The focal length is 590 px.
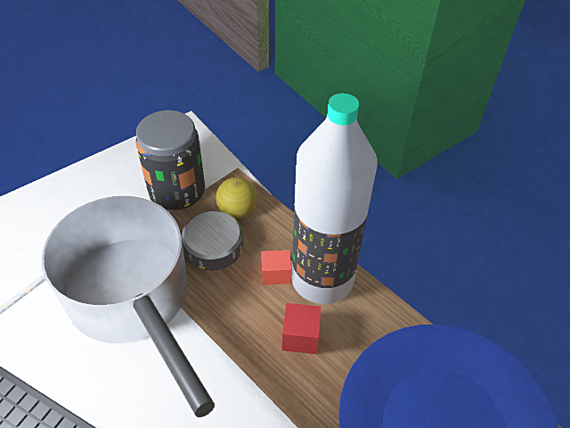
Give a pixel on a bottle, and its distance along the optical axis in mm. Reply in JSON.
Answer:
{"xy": [331, 203], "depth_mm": 635}

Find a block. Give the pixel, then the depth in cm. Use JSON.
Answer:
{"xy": [301, 328], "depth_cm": 72.3}

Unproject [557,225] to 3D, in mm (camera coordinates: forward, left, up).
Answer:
(2104, -972, -40)

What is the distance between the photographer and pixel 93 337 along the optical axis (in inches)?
29.58

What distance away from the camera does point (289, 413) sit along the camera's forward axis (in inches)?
27.63

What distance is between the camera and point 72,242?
0.792m

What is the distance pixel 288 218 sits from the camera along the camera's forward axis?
0.888 m

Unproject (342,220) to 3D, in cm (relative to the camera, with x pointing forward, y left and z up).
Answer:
(65.8, -6.4, -0.7)

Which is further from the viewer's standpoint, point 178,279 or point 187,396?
point 178,279

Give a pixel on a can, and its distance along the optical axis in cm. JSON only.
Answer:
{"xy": [212, 240], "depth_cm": 81.7}

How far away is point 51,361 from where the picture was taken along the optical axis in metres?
0.739

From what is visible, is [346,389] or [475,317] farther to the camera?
[475,317]

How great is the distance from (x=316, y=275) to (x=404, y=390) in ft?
0.574

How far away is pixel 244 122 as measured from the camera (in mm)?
2414

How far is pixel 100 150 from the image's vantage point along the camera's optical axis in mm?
2300

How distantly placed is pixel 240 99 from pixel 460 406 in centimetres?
197.6

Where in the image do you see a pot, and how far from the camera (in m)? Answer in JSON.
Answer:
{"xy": [121, 268], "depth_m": 0.822}

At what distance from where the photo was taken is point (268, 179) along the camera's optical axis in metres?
2.218

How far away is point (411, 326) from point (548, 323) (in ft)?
4.271

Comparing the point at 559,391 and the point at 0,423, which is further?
the point at 559,391

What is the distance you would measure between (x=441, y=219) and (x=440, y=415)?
4.843ft
